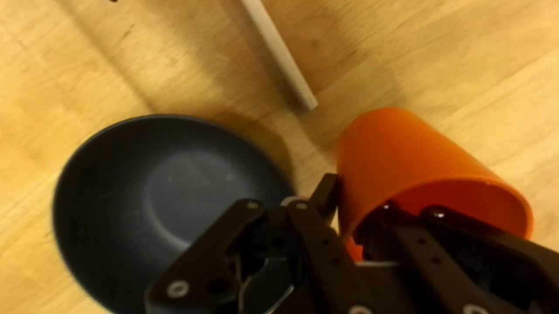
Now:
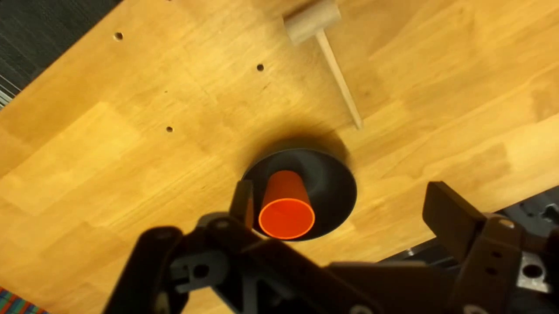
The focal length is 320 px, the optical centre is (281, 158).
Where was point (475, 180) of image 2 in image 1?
[544, 218]
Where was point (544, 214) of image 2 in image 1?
out of view
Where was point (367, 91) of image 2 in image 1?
[313, 38]
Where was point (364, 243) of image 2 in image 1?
out of view
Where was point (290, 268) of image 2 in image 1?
on the gripper
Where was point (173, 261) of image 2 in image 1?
on the gripper
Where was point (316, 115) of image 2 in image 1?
[227, 88]
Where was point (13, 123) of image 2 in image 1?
out of view
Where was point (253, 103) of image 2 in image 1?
[111, 66]
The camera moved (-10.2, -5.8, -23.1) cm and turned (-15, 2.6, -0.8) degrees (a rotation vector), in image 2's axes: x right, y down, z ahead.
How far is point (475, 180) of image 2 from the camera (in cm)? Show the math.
Match in image 1: (544, 218)
Lens distortion: small
Without the rotation = (544, 218) rotated by (15, -2.6, 0.8) degrees = (517, 136)
Shift in y = 136 - 180 = -44 px
Pixels from centre = 136 - 158 = -22 px
Depth = (focal length * move down - pixels from centre * move ahead) / shift = (320 * (-5.8) - (-22) * (-23.1)) / (-44) = (-1856 - 508.2) / (-44) = -2364.2 / (-44) = 53.7 cm
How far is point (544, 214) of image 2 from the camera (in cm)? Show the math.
Match in image 1: out of view, so can't triangulate
Depth by eye ~ 57.7 cm
